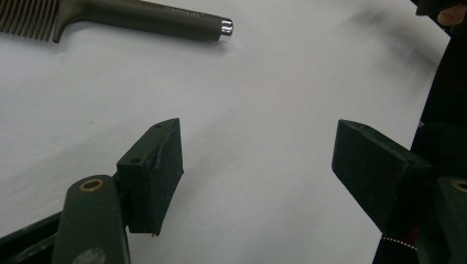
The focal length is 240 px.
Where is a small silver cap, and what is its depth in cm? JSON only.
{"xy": [227, 24], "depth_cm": 18.6}
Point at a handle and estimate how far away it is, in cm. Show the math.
Position in the image: (130, 13)
Opposite edges: (57, 20), (230, 20)
Size in pixels = 230 - 57 = 173 px
True size ≈ 11.5 cm
Distance = focal length * true size / size in pixels = 240 * 11.5 / 173 = 16.0 cm
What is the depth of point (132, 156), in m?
0.070
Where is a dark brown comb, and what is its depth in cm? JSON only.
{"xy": [28, 15], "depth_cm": 14.0}
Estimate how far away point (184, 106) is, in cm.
16.1
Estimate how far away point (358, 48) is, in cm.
29.4
